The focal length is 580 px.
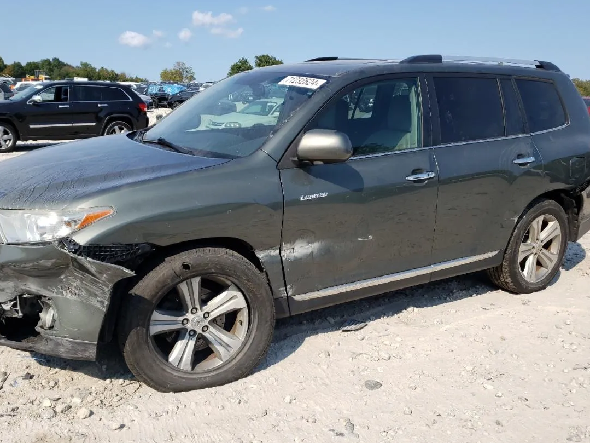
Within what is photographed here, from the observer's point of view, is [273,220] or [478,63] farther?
[478,63]

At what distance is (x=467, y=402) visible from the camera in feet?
10.7

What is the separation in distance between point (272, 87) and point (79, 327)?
2.00 meters

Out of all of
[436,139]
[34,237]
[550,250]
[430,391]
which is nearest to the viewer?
[34,237]

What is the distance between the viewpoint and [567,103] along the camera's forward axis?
4.97 m

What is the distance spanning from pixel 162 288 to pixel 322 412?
109cm

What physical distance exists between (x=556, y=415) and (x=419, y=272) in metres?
1.24

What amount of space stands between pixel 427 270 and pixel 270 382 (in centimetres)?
142

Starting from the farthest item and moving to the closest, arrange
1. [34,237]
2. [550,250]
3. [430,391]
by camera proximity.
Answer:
[550,250] > [430,391] > [34,237]

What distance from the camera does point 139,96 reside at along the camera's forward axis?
1484 centimetres

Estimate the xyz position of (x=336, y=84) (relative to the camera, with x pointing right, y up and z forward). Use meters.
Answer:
(0.26, 0.87, 3.65)

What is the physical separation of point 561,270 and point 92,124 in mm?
11748

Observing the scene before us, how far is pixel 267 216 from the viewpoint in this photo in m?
3.28

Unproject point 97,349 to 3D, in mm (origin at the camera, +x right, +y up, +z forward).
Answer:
(-1015, -653, 2933)

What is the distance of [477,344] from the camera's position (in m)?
3.98

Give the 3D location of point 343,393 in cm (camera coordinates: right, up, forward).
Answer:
(27, -98, 330)

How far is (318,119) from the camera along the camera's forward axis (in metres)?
3.52

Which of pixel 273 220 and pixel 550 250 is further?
pixel 550 250

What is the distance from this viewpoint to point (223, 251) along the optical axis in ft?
10.5

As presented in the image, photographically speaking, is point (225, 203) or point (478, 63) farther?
point (478, 63)

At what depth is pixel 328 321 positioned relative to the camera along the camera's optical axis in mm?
4233

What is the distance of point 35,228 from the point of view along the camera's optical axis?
284cm

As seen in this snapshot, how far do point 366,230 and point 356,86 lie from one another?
93 centimetres
